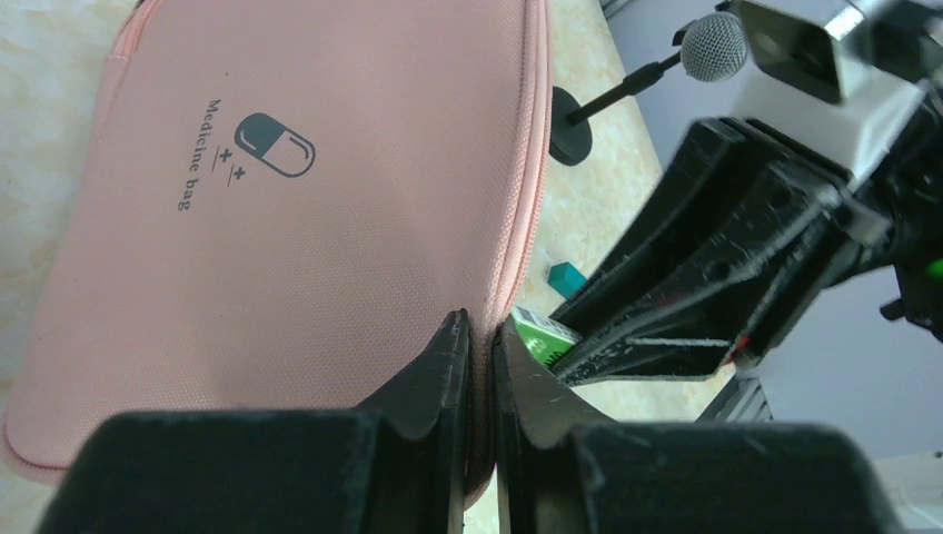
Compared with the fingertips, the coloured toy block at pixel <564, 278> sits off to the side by 0.096 m to the right.
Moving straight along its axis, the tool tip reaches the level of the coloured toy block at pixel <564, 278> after 0.262 m.
